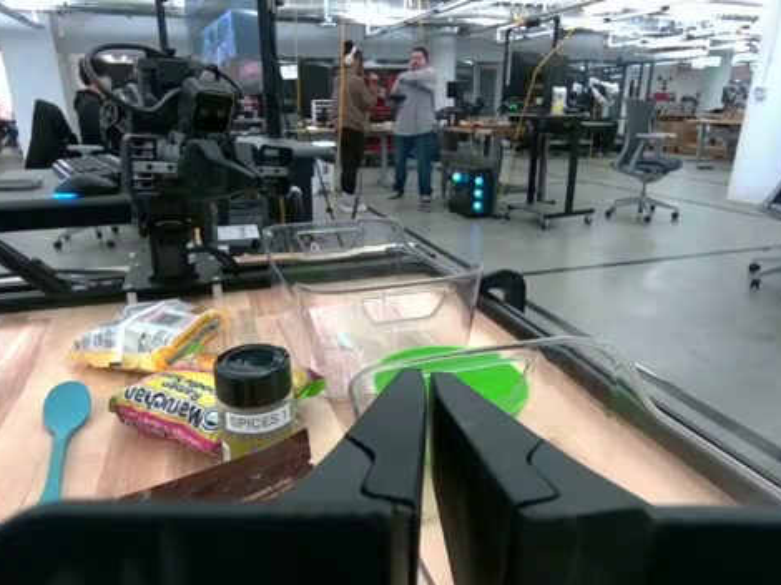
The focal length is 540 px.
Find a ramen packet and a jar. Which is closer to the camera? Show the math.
Ramen packet: at (157, 331), depth ≈ 53.2 cm
Jar: at (253, 366), depth ≈ 30.6 cm
Depths: 30.6 < 53.2
Answer: jar
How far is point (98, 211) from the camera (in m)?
1.056
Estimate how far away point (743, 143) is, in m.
4.312
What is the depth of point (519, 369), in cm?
41.9
